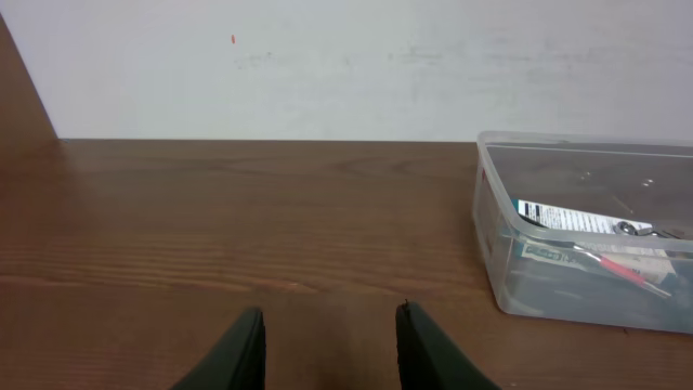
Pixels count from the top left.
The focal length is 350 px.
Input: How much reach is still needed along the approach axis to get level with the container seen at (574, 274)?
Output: 13.5 centimeters.
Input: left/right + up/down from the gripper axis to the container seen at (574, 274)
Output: Right by 16.6 centimeters, down by 9.2 centimeters.
